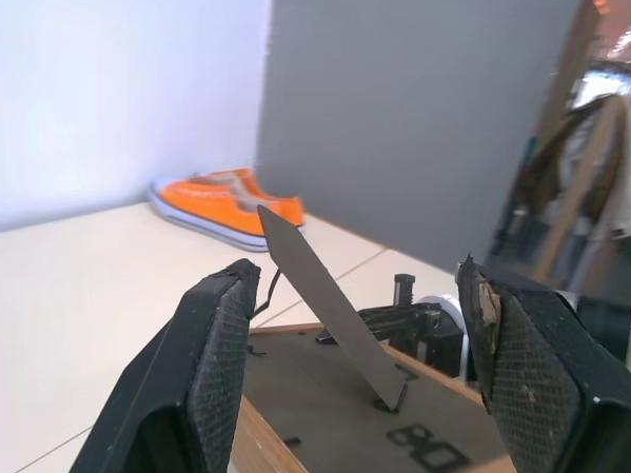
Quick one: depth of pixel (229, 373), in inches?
3.0 inches
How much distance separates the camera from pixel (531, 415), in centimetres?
6.9 centimetres
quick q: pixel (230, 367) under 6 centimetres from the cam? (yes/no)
no
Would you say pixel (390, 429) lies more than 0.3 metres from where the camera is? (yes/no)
no
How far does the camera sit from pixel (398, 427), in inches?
7.7 inches
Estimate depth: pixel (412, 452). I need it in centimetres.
18.0 centimetres
